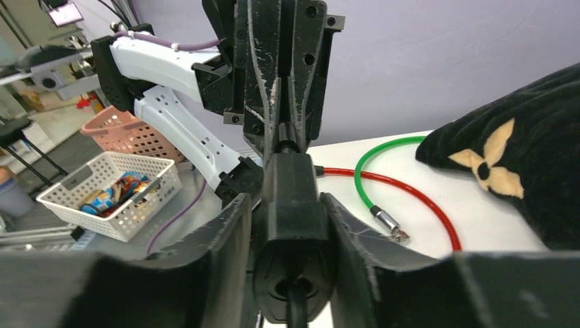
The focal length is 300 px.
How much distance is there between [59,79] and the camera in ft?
2.13

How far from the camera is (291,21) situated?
0.19m

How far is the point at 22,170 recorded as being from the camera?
10.759 feet

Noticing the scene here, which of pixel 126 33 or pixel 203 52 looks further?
pixel 126 33

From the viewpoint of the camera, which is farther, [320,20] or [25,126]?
[25,126]

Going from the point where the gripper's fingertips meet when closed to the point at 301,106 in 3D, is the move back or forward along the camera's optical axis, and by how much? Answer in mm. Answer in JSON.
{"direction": "forward", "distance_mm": 30}

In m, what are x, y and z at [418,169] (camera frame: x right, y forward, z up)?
(0.269, 0.611, -0.008)

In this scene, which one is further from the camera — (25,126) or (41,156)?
(41,156)

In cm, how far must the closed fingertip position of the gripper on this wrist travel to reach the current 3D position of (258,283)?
5.2

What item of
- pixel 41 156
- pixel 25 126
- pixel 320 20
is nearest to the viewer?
pixel 320 20

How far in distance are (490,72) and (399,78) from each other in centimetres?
19.3

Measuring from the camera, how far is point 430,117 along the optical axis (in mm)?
732

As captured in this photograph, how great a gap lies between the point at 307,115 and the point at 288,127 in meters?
0.06

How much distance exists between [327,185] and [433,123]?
0.33m

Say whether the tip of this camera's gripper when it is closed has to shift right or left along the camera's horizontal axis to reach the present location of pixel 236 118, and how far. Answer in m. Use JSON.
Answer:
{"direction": "left", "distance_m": 0.040}

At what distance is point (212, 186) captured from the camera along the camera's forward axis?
0.50 metres

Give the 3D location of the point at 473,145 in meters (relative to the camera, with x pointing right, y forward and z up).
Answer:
(0.321, 0.510, 0.035)

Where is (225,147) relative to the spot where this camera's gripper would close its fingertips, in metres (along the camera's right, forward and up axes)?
(-0.106, 0.356, 0.046)

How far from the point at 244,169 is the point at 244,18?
0.32 m

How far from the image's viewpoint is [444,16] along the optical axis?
598 millimetres

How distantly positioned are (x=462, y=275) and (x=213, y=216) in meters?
0.66

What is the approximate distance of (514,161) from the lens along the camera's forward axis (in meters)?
0.43

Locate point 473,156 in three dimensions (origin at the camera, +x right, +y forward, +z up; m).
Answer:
(0.325, 0.516, 0.016)

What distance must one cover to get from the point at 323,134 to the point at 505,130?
0.43 metres

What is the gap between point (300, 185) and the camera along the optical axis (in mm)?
124

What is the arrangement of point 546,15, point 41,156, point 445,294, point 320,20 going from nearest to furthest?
point 445,294
point 320,20
point 546,15
point 41,156

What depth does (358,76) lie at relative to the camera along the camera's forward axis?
696 millimetres
